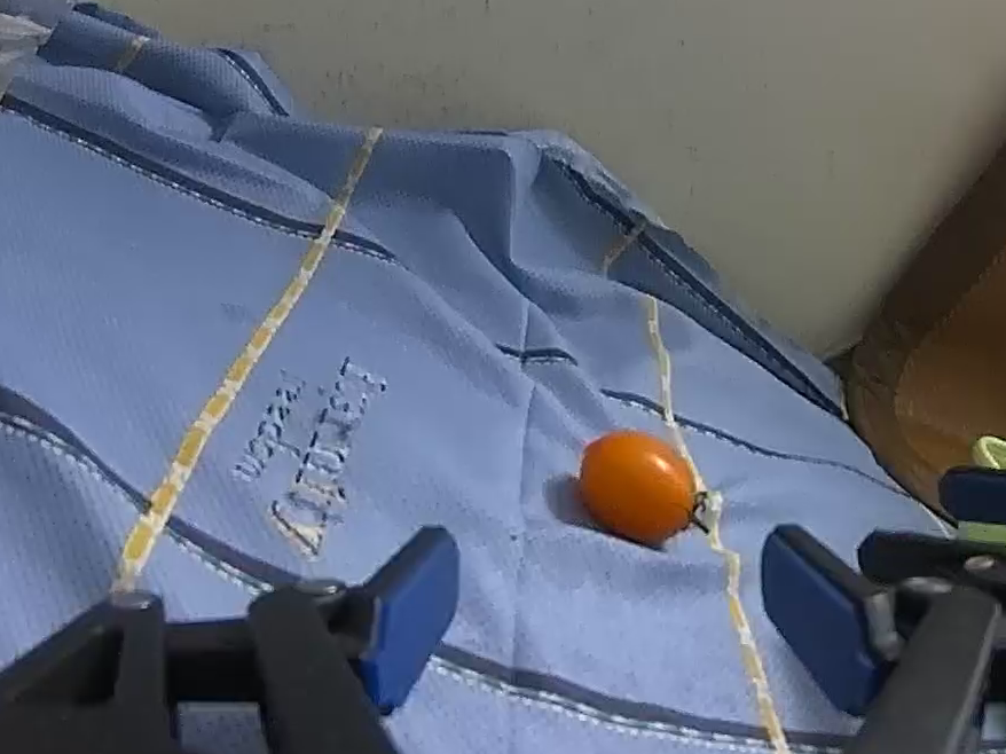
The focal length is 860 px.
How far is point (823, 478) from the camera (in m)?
0.352
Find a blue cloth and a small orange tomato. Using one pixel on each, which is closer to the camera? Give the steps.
Blue cloth: at (29, 385), depth ≈ 15.8 cm
Small orange tomato: at (639, 485), depth ≈ 23.7 cm
Depths: 15.8 < 23.7
Answer: blue cloth
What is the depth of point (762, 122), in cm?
41.9
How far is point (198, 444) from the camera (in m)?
0.182
